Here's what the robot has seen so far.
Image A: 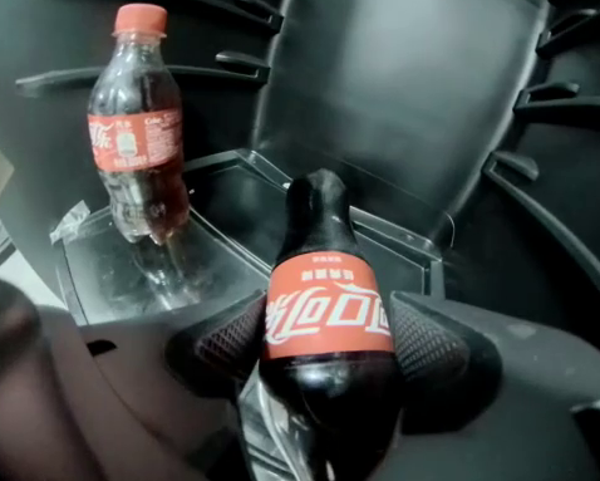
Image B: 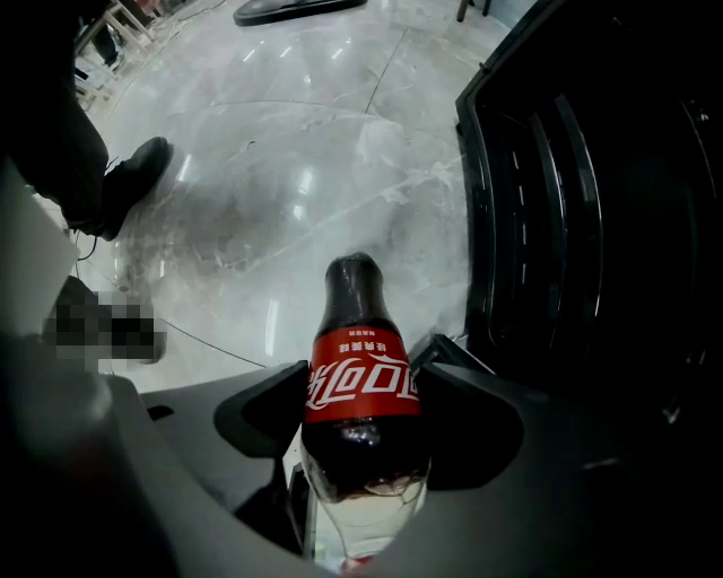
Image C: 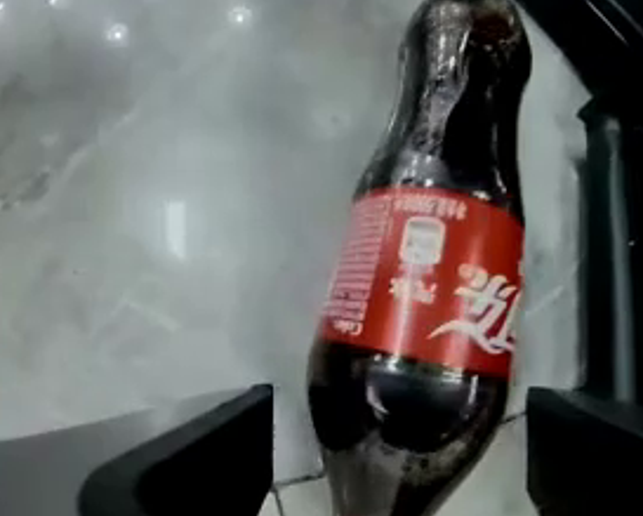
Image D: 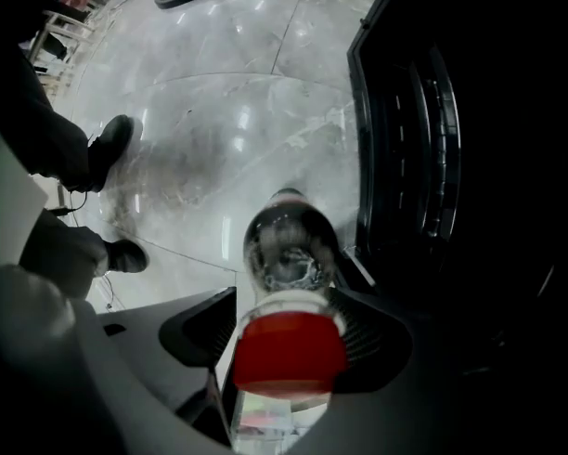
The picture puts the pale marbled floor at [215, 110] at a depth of 19.6 centimeters.
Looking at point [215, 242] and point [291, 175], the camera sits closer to point [291, 175].
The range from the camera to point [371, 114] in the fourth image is 14.6 centimeters.
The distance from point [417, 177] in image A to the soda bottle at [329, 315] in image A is 18.8 centimeters.
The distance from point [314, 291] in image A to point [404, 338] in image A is 4.9 centimeters.
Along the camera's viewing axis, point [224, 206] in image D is 26.0 centimeters out.
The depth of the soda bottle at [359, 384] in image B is 6.6 centimeters.
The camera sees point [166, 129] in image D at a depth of 20.3 centimeters.
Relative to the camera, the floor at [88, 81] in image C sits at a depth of 17.9 centimeters.
